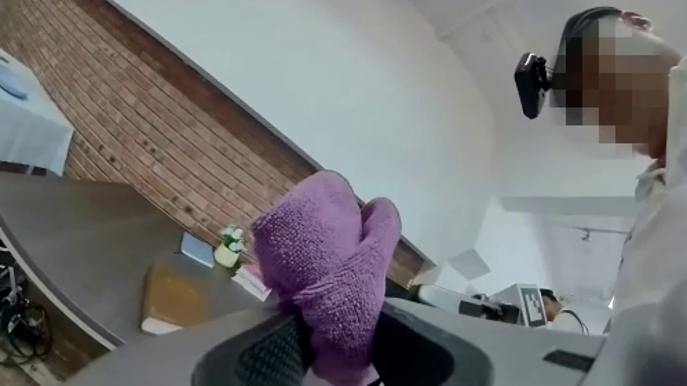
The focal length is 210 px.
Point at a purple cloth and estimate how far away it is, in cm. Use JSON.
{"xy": [324, 252], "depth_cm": 9.1}
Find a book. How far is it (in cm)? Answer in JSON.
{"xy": [174, 302], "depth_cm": 36.0}
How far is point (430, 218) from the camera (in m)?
1.39
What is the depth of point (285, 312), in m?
0.09
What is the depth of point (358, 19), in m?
1.17
